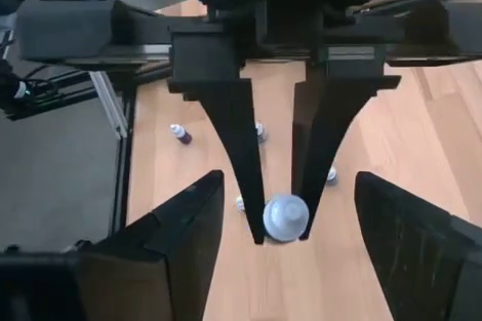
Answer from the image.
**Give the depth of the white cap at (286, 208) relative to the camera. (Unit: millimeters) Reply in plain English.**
The depth of the white cap at (286, 208) is 121 millimeters.

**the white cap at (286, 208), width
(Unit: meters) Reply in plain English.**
The physical width of the white cap at (286, 208) comes out to 0.016 meters.

